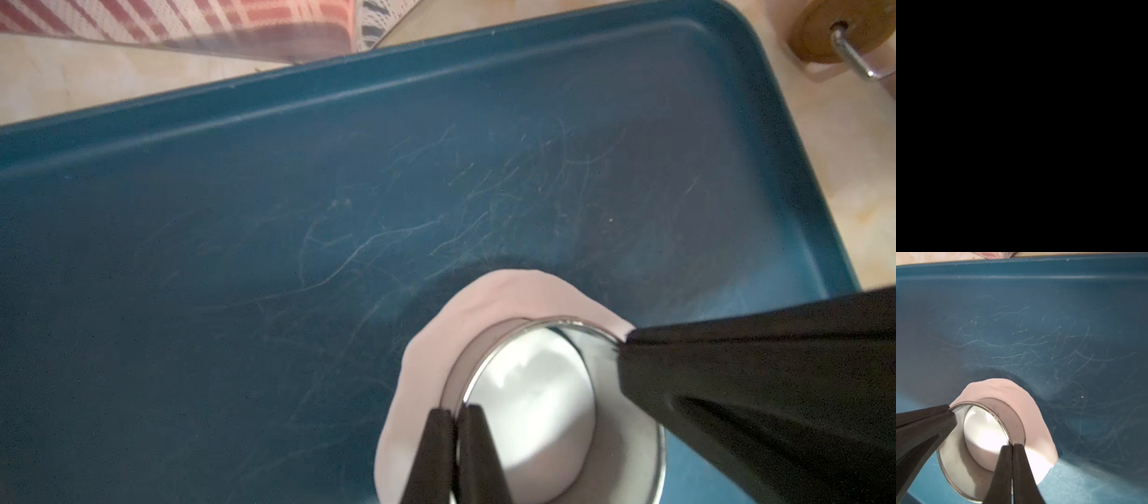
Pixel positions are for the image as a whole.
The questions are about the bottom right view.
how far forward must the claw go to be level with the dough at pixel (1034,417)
0.027 m.

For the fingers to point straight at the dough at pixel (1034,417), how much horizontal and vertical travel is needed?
0.019 m to the right / 0.008 m up.

